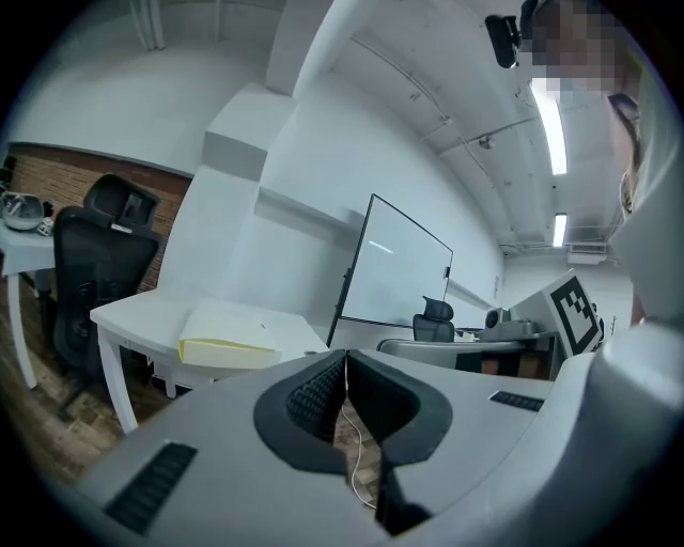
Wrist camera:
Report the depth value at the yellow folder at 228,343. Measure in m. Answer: 0.304
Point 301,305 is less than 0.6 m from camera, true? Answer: nope
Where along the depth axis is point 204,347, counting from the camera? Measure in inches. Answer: 10.5
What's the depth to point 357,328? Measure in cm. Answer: 141.3
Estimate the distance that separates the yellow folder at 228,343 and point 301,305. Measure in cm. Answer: 89.3
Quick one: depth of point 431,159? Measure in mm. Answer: 1684
